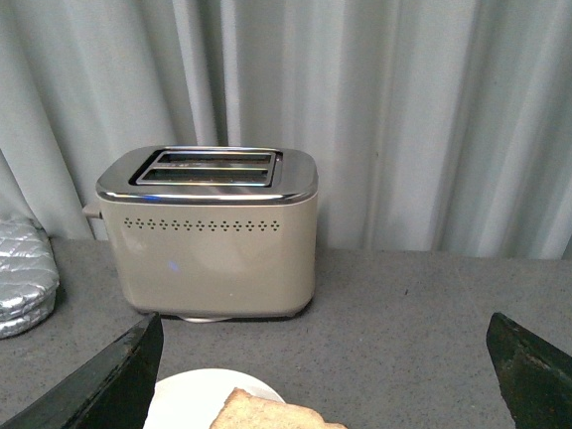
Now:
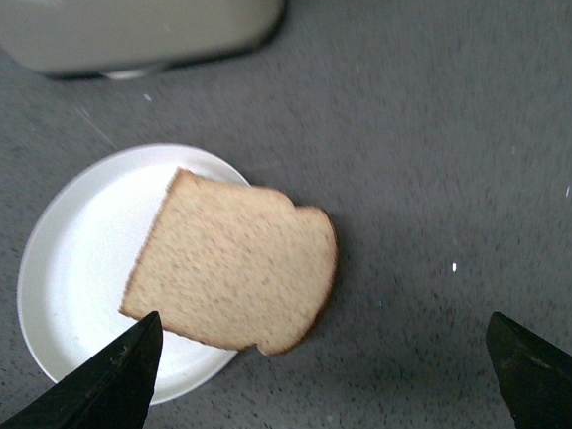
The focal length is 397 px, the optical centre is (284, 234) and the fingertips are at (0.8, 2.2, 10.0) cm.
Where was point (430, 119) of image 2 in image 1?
[413, 379]
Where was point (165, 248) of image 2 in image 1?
out of view
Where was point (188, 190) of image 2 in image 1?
[241, 403]
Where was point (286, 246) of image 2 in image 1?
out of view
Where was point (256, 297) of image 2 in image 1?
out of view
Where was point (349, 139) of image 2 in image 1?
[356, 386]
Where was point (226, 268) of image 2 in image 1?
out of view
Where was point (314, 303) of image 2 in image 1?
out of view
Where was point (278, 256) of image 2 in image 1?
out of view
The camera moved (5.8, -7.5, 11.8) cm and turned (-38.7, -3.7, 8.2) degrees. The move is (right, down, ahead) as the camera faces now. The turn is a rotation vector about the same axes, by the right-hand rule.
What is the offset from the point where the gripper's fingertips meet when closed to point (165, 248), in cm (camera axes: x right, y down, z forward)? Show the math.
Match in image 1: out of view, so can't triangulate
Depth by eye: about 27.2 cm
Right of the camera = (x - centre x) * depth / focal length = (165 - 284) * 27.2 / 397 = -8.2 cm
Down from the camera = (y - centre y) * depth / focal length = (248 - 234) * 27.2 / 397 = 1.0 cm
Offset = (right, down, depth) - fingertips = (-8.2, 1.0, 27.2) - (0.8, 2.2, 10.0) = (-9.0, -1.2, 17.2) cm
Between the fingers? no
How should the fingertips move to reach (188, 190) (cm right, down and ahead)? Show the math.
Match in image 1: (241, 403)
Lens distortion: small
Without the rotation = (241, 403) rotated by (38.7, 3.7, -8.2) degrees = (273, 126)
Disparity in x = 273 - 188 = 85 px
Pixels from centre = 273 - 284 = -11 px
Depth = (focal length * move right - pixels from centre * move ahead) / disparity = (397 * 5.8 - (-11) * 11.8) / 85 = (2302.6 - (-129.8)) / 85 = 2432.4 / 85 = 28.6 cm
Right of the camera = (x - centre x) * depth / focal length = (188 - 284) * 28.6 / 397 = -6.9 cm
Down from the camera = (y - centre y) * depth / focal length = (190 - 234) * 28.6 / 397 = -3.2 cm
Offset = (right, down, depth) - fingertips = (-6.9, -3.2, 28.6) - (0.8, 2.2, 10.0) = (-7.7, -5.4, 18.6) cm
Between the fingers? no
